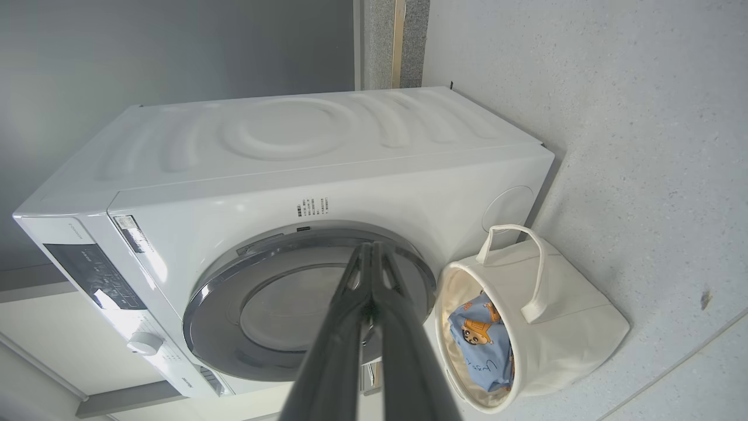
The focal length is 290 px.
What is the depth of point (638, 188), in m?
0.41
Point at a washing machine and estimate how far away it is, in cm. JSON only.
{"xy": [203, 217], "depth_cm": 40.4}
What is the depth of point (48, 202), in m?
0.37
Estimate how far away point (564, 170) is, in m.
0.53
